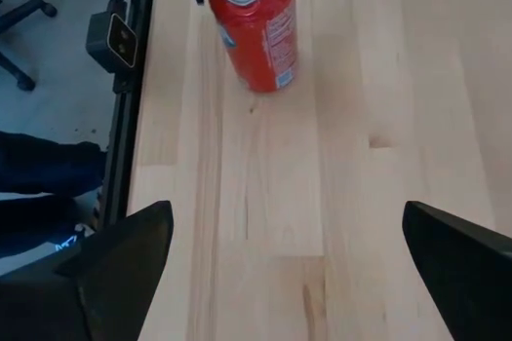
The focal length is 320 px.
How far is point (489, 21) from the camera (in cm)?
31.4
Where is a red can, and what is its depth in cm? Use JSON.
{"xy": [254, 13], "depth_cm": 22.0}
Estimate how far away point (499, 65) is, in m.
0.300
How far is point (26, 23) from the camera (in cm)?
154.9
